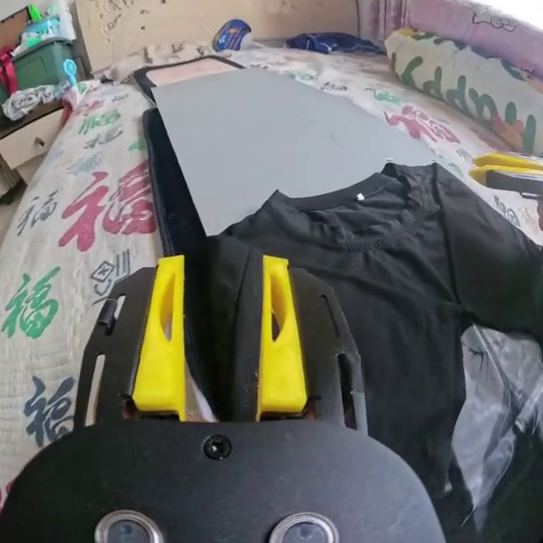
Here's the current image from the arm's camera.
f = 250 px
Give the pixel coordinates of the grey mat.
256,140
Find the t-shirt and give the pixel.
405,263
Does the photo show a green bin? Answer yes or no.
yes
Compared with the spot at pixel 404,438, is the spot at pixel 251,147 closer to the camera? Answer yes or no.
no
